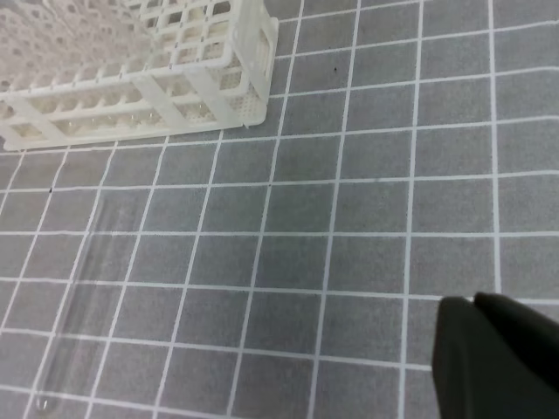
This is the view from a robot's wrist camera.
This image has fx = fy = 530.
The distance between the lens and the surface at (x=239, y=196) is 37.1 cm.
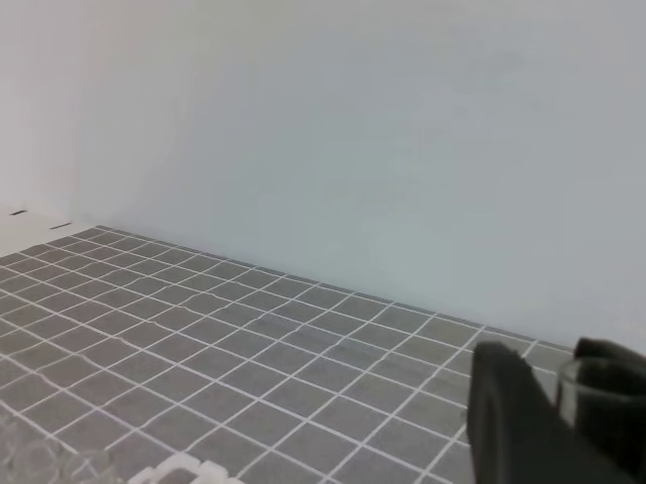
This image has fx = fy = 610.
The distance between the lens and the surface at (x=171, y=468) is 30.2 cm.
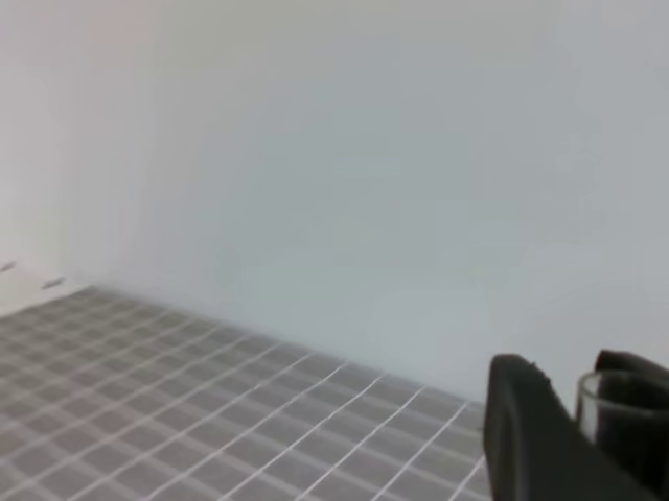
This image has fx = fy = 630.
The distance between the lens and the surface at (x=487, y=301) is 60.5 cm.
